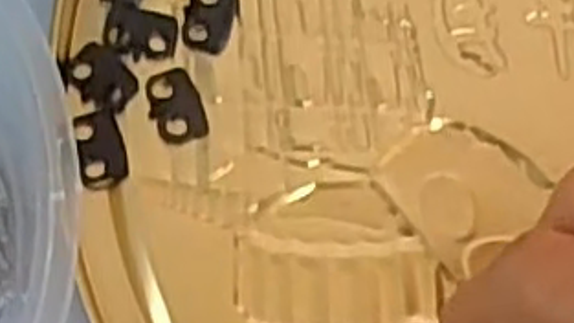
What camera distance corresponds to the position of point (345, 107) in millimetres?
293

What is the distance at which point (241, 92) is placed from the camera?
293mm

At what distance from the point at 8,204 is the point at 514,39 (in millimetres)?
134

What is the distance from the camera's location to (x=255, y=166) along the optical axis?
288 millimetres

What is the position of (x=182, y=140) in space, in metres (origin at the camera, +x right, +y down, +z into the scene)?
(-0.026, -0.005, 0.289)

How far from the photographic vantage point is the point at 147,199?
0.284 metres

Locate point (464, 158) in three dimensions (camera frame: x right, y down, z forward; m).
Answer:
(0.044, -0.001, 0.291)

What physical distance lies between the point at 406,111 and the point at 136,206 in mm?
71

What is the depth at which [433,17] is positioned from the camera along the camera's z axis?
11.87 inches

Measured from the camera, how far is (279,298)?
0.912 ft

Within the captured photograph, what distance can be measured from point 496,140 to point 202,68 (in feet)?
0.248

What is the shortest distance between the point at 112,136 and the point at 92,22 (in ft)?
0.100

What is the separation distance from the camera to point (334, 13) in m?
0.301

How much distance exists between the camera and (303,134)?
291 mm

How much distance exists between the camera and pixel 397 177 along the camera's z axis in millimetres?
288

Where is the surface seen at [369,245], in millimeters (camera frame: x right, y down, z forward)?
(20, 20, 284)

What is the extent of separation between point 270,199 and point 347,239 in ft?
0.069

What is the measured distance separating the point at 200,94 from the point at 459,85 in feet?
0.215
